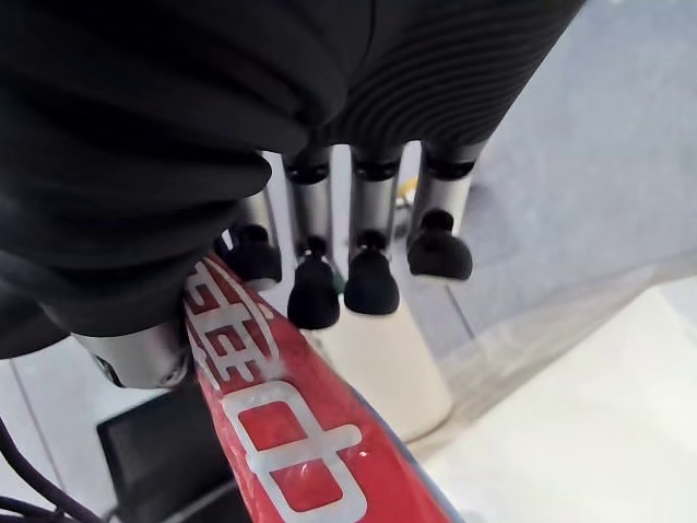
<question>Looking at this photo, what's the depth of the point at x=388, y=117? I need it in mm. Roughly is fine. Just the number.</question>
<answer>78</answer>
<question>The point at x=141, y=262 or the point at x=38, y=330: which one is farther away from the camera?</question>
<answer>point at x=38, y=330</answer>
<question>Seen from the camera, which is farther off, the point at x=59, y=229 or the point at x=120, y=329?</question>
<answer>point at x=120, y=329</answer>
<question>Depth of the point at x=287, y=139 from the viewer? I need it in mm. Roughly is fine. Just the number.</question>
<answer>63</answer>
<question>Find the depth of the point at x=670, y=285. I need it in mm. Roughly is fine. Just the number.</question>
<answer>292</answer>
